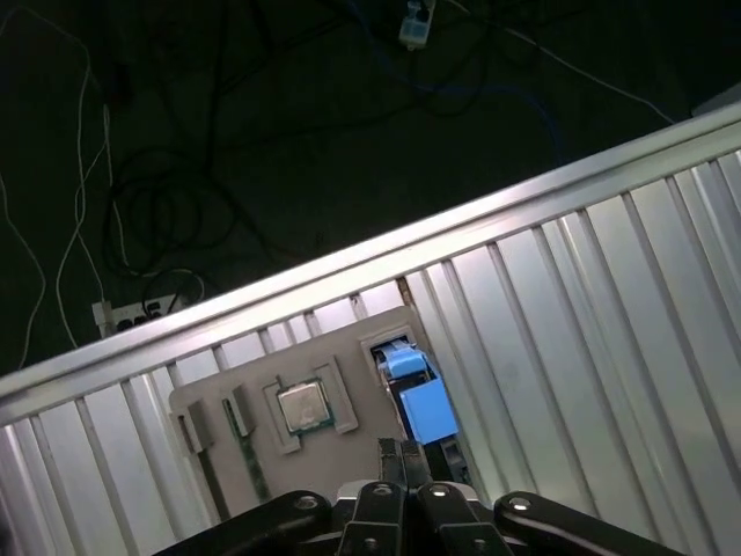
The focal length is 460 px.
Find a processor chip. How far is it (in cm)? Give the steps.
Position in the image: (302, 402)
Edge pixels: (297, 385), (311, 429)
Span in pixels = sqrt((311 - 297)**2 + (429 - 385)**2) = 46 px
Physical span ~ 3.5 cm
Depth = focal length * physical span / span in pixels = 460 * 3.5 / 46 = 35.0 cm
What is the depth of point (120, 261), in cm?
121.7
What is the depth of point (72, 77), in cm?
122.7
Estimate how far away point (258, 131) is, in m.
1.214
